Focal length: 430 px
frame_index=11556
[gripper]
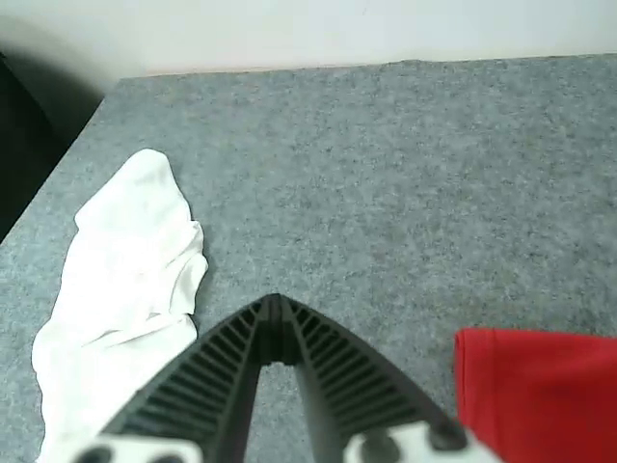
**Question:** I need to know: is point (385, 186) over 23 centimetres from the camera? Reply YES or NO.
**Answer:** YES

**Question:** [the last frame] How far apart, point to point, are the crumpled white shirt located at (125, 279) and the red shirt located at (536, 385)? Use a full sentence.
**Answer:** Going straight from the crumpled white shirt located at (125, 279) to the red shirt located at (536, 385) covers 30 centimetres.

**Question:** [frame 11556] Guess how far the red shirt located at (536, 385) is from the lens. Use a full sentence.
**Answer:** From the lens, the red shirt located at (536, 385) is about 25 centimetres away.

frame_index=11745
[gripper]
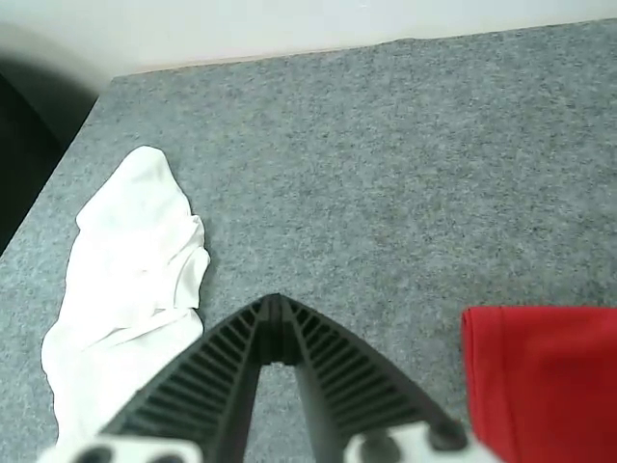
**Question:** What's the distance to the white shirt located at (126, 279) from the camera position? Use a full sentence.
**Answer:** From the viewpoint of this photo, the white shirt located at (126, 279) is 35 centimetres away.

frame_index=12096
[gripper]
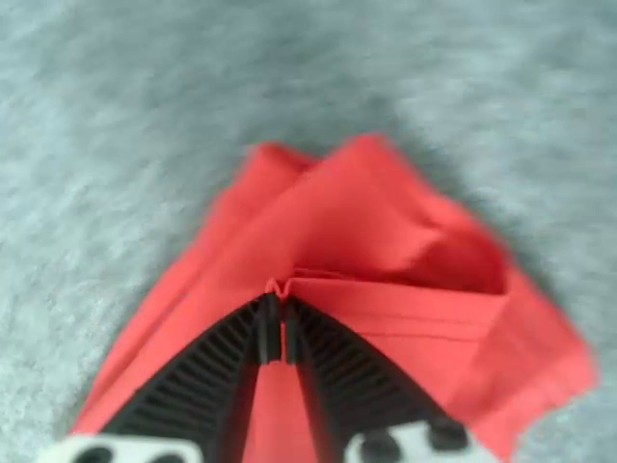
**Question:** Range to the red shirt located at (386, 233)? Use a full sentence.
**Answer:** The red shirt located at (386, 233) sits 13 centimetres from the camera.

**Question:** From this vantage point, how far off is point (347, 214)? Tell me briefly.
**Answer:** The range from the camera to point (347, 214) is 13 centimetres.

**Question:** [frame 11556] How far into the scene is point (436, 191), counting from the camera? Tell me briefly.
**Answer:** The camera is separated from point (436, 191) by 35 centimetres.

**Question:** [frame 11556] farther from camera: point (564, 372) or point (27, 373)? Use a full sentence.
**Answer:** Of point (564, 372) and point (27, 373), the one with the larger depth is point (27, 373).

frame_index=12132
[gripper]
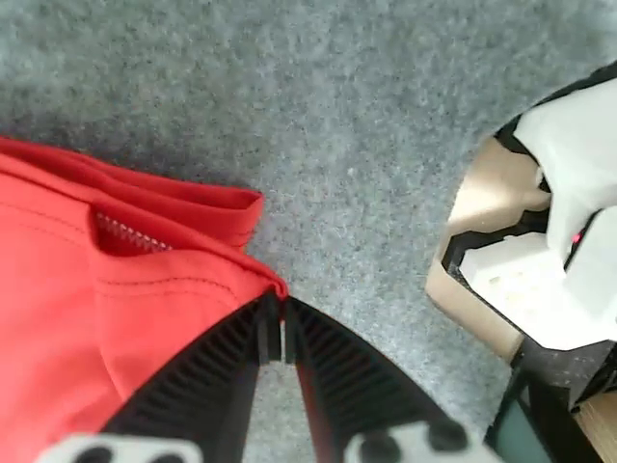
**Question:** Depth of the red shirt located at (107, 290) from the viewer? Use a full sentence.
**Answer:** The range from the camera to the red shirt located at (107, 290) is 15 centimetres.

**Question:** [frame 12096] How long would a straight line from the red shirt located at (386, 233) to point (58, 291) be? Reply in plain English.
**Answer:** Straight-line distance, the red shirt located at (386, 233) to point (58, 291): 12 centimetres.

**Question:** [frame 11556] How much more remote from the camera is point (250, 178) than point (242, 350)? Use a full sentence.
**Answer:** Relative to the camera, point (250, 178) is deeper than point (242, 350) by 31 centimetres.

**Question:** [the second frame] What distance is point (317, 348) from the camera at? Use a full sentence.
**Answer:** Seen from the camera, point (317, 348) lies at a depth of 11 centimetres.

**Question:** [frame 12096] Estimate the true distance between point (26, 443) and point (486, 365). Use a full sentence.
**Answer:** Taking depth into account, point (26, 443) and point (486, 365) are 19 centimetres apart.

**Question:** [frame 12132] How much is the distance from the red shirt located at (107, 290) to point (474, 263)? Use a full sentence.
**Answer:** The vector from the red shirt located at (107, 290) to point (474, 263) has a length of 13 centimetres.

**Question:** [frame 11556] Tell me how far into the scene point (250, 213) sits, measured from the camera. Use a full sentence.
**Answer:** Seen from the camera, point (250, 213) lies at a depth of 39 centimetres.

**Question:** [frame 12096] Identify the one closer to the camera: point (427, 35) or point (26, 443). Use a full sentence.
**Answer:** Measured from the camera, the closer of point (427, 35) and point (26, 443) is point (427, 35).

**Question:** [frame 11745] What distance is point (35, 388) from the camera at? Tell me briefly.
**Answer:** Point (35, 388) has a depth from the camera of 34 centimetres.

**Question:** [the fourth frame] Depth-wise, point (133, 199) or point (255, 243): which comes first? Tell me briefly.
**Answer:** Depth-wise, of point (133, 199) and point (255, 243), the nearer is point (133, 199).

